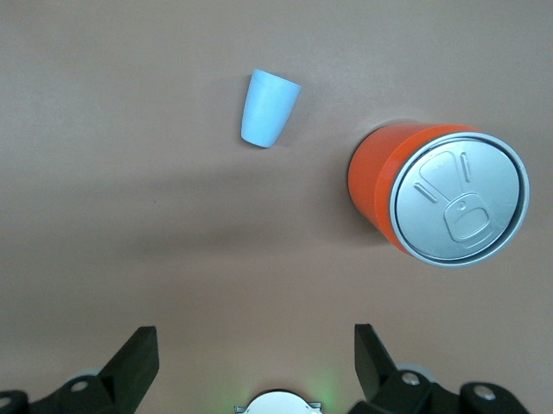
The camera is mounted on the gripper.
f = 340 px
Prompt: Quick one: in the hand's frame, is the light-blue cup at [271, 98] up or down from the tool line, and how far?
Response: up by 18.3 centimetres

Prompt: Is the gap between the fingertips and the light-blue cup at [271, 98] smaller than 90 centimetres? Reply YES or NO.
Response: YES

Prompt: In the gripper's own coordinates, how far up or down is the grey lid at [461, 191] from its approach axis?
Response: up by 5.3 centimetres

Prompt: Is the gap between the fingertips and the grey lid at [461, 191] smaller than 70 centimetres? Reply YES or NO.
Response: YES

